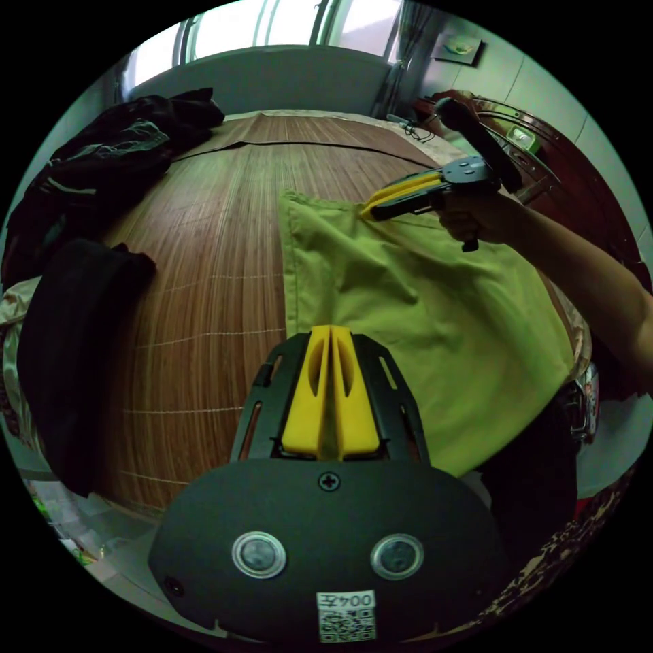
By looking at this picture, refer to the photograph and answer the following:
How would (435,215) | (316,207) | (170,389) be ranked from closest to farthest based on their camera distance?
(170,389) → (316,207) → (435,215)

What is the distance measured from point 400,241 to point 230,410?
34.1cm

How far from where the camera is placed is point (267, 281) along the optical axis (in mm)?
235

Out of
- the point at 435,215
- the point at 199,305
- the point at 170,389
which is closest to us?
the point at 170,389

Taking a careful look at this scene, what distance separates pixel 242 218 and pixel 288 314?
0.22 m

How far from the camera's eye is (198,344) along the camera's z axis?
0.621 feet

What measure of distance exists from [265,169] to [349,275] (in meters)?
0.39

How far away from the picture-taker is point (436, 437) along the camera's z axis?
17.2 cm

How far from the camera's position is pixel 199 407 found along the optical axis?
0.16m

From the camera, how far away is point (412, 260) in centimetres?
27.4

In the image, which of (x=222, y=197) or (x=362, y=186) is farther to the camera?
(x=362, y=186)

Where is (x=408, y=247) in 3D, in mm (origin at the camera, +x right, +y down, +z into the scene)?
(134, -139, 284)

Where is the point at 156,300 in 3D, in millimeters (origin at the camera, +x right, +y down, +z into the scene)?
(-237, -43, 199)

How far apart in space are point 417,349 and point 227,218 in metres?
0.36

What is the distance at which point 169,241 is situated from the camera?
23.9 centimetres

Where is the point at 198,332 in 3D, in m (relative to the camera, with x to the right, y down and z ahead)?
(-0.152, 0.000, 0.194)

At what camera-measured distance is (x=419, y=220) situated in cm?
32.7

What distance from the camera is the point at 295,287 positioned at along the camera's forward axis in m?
0.21

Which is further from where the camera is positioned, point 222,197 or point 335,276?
point 222,197

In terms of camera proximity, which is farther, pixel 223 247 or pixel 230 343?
pixel 223 247

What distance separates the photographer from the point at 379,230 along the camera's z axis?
285 mm

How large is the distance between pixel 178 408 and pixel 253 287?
0.17m

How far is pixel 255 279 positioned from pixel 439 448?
300mm
